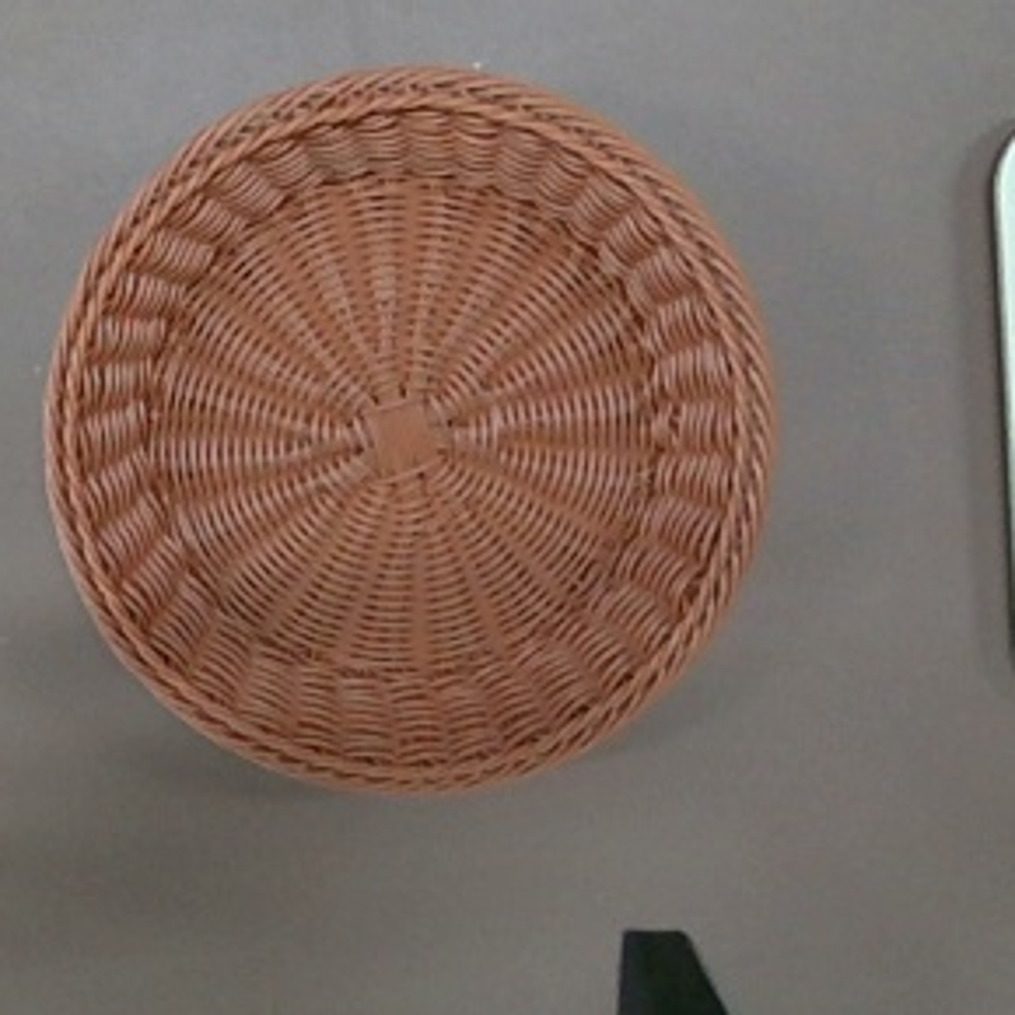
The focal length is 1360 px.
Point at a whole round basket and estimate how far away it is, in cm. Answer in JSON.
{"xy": [411, 383], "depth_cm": 57.8}
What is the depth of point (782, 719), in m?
0.618
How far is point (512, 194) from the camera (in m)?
0.558
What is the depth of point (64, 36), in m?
0.568
